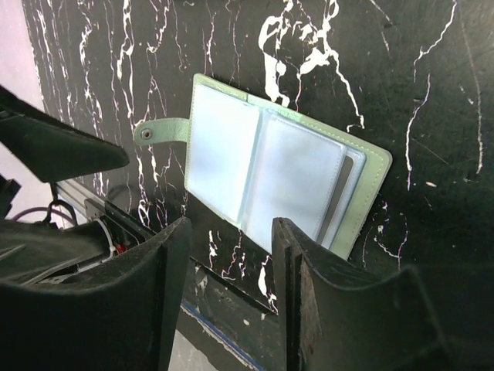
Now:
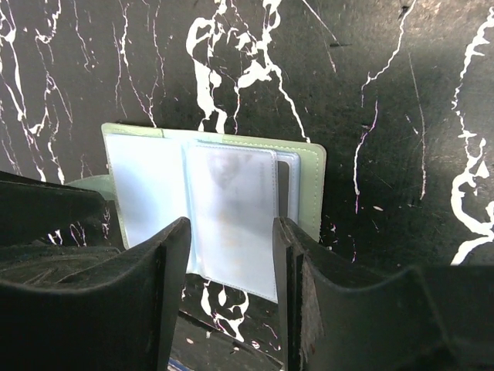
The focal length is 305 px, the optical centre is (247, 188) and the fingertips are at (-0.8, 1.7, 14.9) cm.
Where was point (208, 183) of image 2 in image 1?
[275, 156]
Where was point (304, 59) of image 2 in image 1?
[359, 42]
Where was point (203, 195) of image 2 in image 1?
[267, 166]
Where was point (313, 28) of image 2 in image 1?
[368, 12]
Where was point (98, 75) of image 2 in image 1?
[188, 74]
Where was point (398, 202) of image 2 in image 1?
[453, 177]
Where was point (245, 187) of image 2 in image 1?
[307, 169]
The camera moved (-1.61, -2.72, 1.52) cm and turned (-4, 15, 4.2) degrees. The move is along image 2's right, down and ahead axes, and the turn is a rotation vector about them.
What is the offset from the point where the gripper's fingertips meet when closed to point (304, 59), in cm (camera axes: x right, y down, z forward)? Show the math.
Match in image 1: (359, 42)
Lens distortion: small
Without the rotation = (359, 42) rotated by (4, -15, -4.2) degrees = (266, 19)
Shift in y = 19 - 59 = -40 px
Pixels from centre = 19 - 188 = -169 px
Depth = (focal length * move down - pixels from centre * move ahead) / shift = (305 * (-2.72) - (-169) * 1.52) / (-40) = (-829.6 - (-256.88)) / (-40) = -572.72 / (-40) = 14.3 cm
Right of the camera = (x - centre x) * depth / focal length = (304 - 247) * 14.3 / 305 = 2.7 cm
Down from the camera = (y - centre y) * depth / focal length = (59 - 188) * 14.3 / 305 = -6.0 cm
From the fingertips = (right, down, depth) - fingertips = (2.7, -6.0, 14.3) - (-0.8, 1.7, 14.9) = (3.5, -7.7, -0.6) cm
Between the fingers? no
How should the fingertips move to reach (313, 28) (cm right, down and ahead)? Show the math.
Match in image 1: (368, 12)
Lens distortion: small
Without the rotation = (368, 12) rotated by (4, -15, -4.2) degrees = (272, -11)
Shift in x = 272 - 313 = -41 px
Pixels from centre = 272 - 247 = 25 px
Depth = (focal length * move right - pixels from centre * move ahead) / shift = (305 * (-1.61) - 25 * 1.52) / (-41) = (-491.05 - 38) / (-41) = -529.05 / (-41) = 12.9 cm
Right of the camera = (x - centre x) * depth / focal length = (313 - 247) * 12.9 / 305 = 2.8 cm
Down from the camera = (y - centre y) * depth / focal length = (28 - 188) * 12.9 / 305 = -6.8 cm
From the fingertips = (right, down, depth) - fingertips = (2.8, -6.8, 12.9) - (-0.8, 1.7, 14.9) = (3.6, -8.5, -2.0) cm
Between the fingers? no
